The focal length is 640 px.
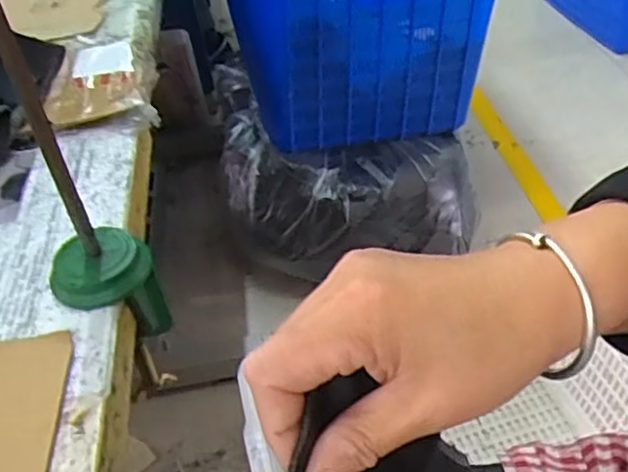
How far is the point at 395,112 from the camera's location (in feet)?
4.07

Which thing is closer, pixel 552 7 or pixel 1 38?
pixel 1 38

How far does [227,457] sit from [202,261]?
52.2cm

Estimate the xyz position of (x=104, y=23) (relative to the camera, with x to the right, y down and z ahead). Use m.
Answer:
(-0.235, -0.238, 0.719)

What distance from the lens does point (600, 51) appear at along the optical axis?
202.9 cm

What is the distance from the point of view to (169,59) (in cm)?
172.1

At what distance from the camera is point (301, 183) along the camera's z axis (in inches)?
47.60

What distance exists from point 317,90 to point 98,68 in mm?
599

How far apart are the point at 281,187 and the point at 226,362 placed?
13.61 inches

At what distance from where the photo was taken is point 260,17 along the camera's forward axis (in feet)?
3.48

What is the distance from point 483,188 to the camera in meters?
1.56

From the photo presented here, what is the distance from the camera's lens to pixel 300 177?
1.21 meters

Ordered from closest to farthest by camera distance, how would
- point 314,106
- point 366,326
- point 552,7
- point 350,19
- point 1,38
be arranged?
point 366,326 → point 1,38 → point 350,19 → point 314,106 → point 552,7

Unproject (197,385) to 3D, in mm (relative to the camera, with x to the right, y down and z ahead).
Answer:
(-223, 287, 1228)

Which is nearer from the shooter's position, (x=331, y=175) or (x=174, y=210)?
(x=331, y=175)

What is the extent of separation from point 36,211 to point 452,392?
0.36 metres

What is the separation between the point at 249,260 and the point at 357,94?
0.49 meters

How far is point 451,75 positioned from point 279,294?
590mm

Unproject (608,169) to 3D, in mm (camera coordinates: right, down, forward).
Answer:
(777, -176, 1689)

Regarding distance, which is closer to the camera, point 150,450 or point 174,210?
point 150,450

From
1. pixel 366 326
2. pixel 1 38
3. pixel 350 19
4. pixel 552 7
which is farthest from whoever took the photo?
pixel 552 7

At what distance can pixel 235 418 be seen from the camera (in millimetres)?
1164

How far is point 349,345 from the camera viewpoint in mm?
224
